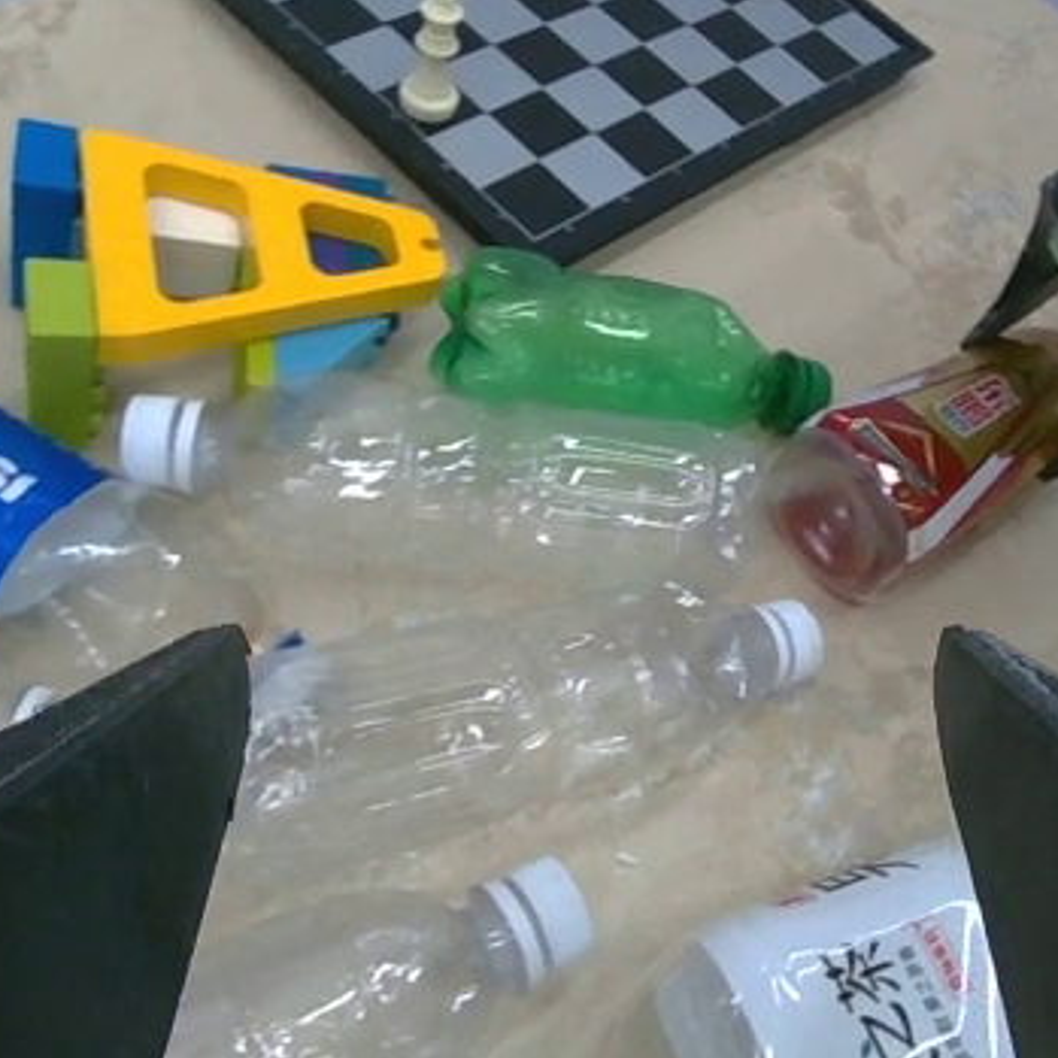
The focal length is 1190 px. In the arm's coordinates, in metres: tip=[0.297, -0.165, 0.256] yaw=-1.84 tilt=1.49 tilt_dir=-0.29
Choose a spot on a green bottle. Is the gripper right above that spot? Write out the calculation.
Green bottle: pixel (544, 334)
Where the gripper would land: (432, 1020)
Error right in the picture ≈ 0.014 m
Error up in the picture ≈ 0.225 m
Picture right, in the arm's axes = (cos(yaw), sin(yaw)) = (cos(-1.84), sin(-1.84)) = (-0.266, -0.964)
Picture up, in the arm's axes = (-sin(yaw), cos(yaw)) = (0.964, -0.266)
Move = error right × picture right + error up × picture up = 0.014 × (-0.266, -0.964) + 0.225 × (0.964, -0.266) = (0.213, -0.073) m
Goal = tip + move = (0.297, -0.165) + (0.213, -0.073) = (0.510, -0.238) m
Length of the move = √(0.213² + (-0.073)²) = 0.225 m
Lined up (within 0.02 m)? 0.225 ≥ 0.02, so no
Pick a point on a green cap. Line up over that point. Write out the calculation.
Green cap: pixel (792, 383)
Where the gripper would land: (432, 1020)
Error right in the picture ≈ 0.119 m
Error up in the picture ≈ 0.248 m
Picture right, in the arm's axes = (cos(yaw), sin(yaw)) = (cos(-1.84), sin(-1.84)) = (-0.266, -0.964)
Picture up, in the arm's axes = (-sin(yaw), cos(yaw)) = (0.964, -0.266)
Move = error right × picture right + error up × picture up = 0.119 × (-0.266, -0.964) + 0.248 × (0.964, -0.266) = (0.207, -0.181) m
Goal = tip + move = (0.297, -0.165) + (0.207, -0.181) = (0.504, -0.346) m
Length of the move = √(0.207² + (-0.181)²) = 0.275 m
Already lined up (within 0.02 m)? 0.275 ≥ 0.02, so no
